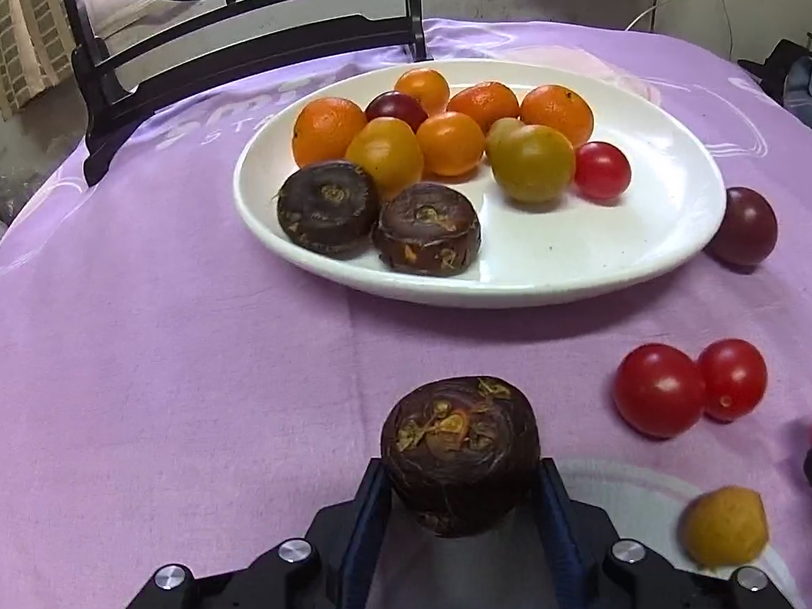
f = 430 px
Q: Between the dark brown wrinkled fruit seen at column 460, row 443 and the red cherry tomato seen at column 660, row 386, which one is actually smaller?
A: the red cherry tomato
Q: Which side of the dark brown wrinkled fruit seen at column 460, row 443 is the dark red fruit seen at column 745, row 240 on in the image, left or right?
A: right
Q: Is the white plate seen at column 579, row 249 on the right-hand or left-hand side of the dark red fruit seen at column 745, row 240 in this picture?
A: left
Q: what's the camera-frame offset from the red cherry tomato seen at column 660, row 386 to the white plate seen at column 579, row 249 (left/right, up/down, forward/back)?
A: 0.4 inches left, 2.3 inches up, 2.1 inches forward
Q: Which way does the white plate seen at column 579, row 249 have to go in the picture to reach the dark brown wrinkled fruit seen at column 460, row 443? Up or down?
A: down
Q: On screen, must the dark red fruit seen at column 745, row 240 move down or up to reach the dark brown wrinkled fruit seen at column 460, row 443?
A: down
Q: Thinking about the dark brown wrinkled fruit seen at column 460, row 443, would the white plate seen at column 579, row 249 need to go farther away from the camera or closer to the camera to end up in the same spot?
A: closer
